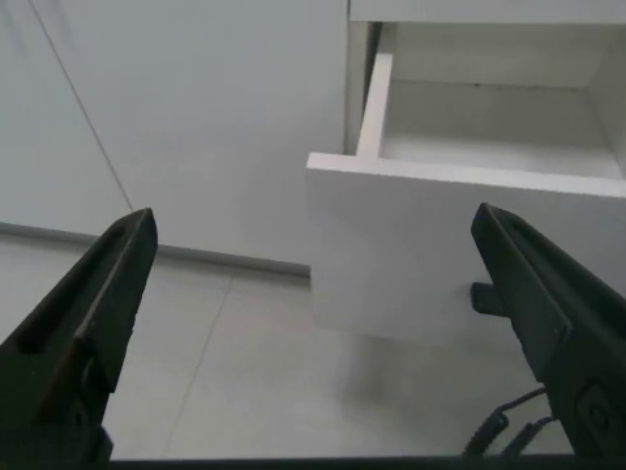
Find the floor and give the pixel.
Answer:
(196, 353)

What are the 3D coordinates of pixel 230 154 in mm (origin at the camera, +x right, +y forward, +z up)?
(-124, 621, 118)

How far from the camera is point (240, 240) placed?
2.504 ft

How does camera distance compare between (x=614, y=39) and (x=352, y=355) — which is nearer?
(x=614, y=39)

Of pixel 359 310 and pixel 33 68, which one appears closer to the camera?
pixel 359 310

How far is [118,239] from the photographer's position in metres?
0.109

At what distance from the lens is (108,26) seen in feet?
1.652

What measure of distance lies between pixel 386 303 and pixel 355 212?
0.113m

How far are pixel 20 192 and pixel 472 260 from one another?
820mm

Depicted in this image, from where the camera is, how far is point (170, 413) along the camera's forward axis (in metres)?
0.719

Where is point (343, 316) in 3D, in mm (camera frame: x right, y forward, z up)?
(28, 418, -79)

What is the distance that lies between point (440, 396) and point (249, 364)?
0.335 meters

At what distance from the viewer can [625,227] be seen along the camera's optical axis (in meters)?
0.287

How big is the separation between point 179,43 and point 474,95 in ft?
1.432

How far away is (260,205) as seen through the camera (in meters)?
0.690

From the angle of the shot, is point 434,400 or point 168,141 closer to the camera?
point 168,141

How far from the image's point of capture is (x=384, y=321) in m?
0.412

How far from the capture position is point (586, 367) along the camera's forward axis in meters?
0.085
